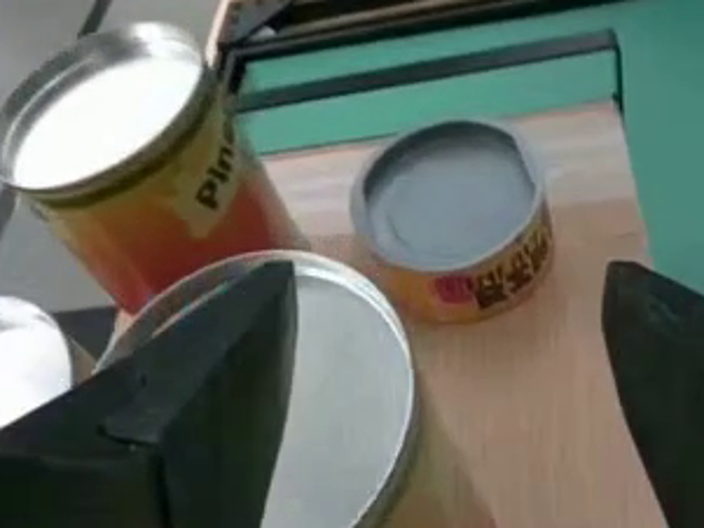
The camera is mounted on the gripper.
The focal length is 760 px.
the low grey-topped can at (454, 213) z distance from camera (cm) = 24.4
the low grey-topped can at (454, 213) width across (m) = 0.059
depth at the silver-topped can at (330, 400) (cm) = 13.6
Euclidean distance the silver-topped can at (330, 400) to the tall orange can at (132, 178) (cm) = 9.3
